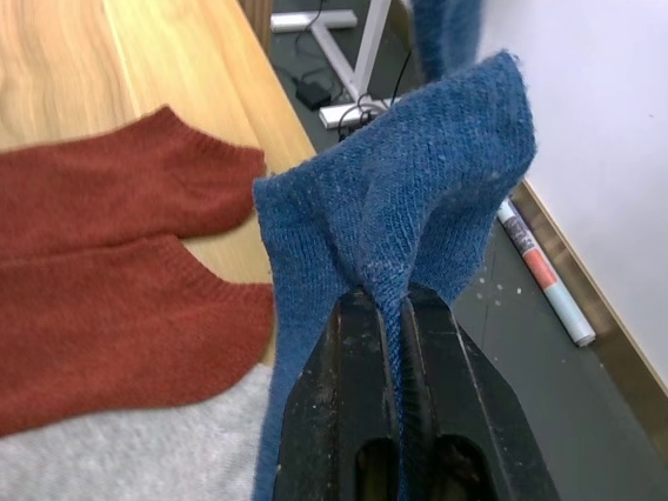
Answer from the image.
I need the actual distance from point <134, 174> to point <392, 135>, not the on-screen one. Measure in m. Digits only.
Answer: 0.210
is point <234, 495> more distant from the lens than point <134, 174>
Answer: no
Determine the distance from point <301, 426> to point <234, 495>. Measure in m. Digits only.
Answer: 0.141
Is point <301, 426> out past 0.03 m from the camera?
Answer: yes
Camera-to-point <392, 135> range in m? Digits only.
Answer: 0.099
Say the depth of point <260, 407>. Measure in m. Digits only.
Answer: 0.195
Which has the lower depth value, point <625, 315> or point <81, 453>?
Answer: point <81, 453>
